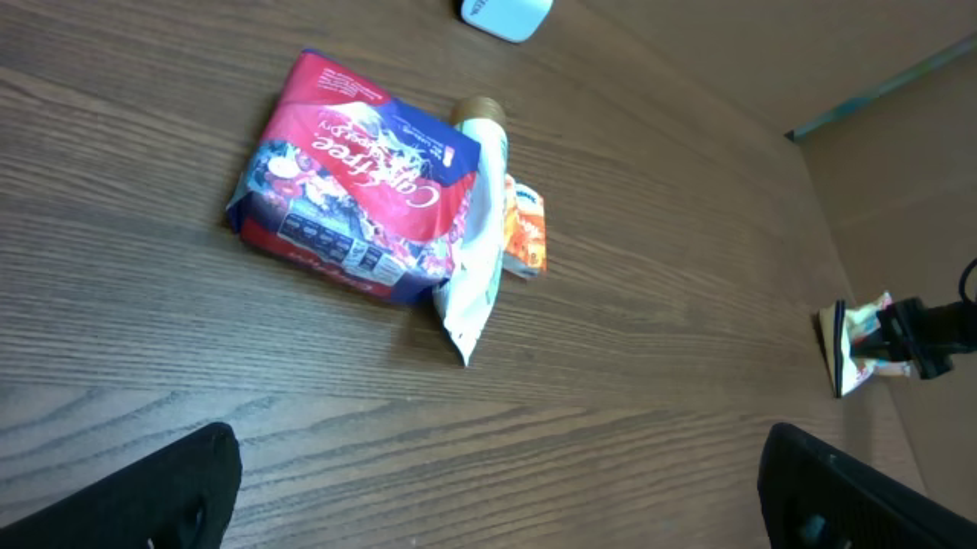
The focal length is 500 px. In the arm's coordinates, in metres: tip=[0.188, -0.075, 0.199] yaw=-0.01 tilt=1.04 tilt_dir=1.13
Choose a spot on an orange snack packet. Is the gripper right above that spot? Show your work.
Orange snack packet: at (524, 261)
Spot straight below the gripper: (240, 484)
Error right in the image: about 0.167 m
Error up in the image: about 0.167 m
Image right, in the arm's axes = (cos(yaw), sin(yaw)) = (cos(-0.01), sin(-0.01)) = (1.000, -0.010)
Image up, in the arm's axes = (-sin(yaw), cos(yaw)) = (0.010, 1.000)
Move = error right * image right + error up * image up = 0.167 * (1.000, -0.010) + 0.167 * (0.010, 1.000) = (0.169, 0.165) m
New position = tip + move = (0.188, -0.075) + (0.169, 0.165) = (0.357, 0.090) m
Distance to move = sqrt(0.169^2 + 0.165^2) = 0.236 m
Lined up (within 0.02 m)? 0.236 >= 0.02, so no
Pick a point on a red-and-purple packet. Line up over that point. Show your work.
Red-and-purple packet: at (357, 182)
Spot straight below the gripper: (240, 484)
Error right in the image: about 0.019 m
Error up in the image: about 0.164 m
Image right, in the arm's axes = (cos(yaw), sin(yaw)) = (cos(-0.01), sin(-0.01)) = (1.000, -0.010)
Image up, in the arm's axes = (-sin(yaw), cos(yaw)) = (0.010, 1.000)
Move = error right * image right + error up * image up = 0.019 * (1.000, -0.010) + 0.164 * (0.010, 1.000) = (0.021, 0.164) m
New position = tip + move = (0.188, -0.075) + (0.021, 0.164) = (0.209, 0.089) m
Distance to move = sqrt(0.021^2 + 0.164^2) = 0.165 m
Already lined up (within 0.02 m)? 0.165 >= 0.02, so no
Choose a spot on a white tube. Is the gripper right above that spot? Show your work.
White tube: at (466, 295)
Spot straight below the gripper: (240, 484)
Error right in the image: about 0.105 m
Error up in the image: about 0.118 m
Image right, in the arm's axes = (cos(yaw), sin(yaw)) = (cos(-0.01), sin(-0.01)) = (1.000, -0.010)
Image up, in the arm's axes = (-sin(yaw), cos(yaw)) = (0.010, 1.000)
Move = error right * image right + error up * image up = 0.105 * (1.000, -0.010) + 0.118 * (0.010, 1.000) = (0.106, 0.117) m
New position = tip + move = (0.188, -0.075) + (0.106, 0.117) = (0.294, 0.042) m
Distance to move = sqrt(0.106^2 + 0.117^2) = 0.158 m
Lined up (within 0.02 m)? 0.158 >= 0.02, so no
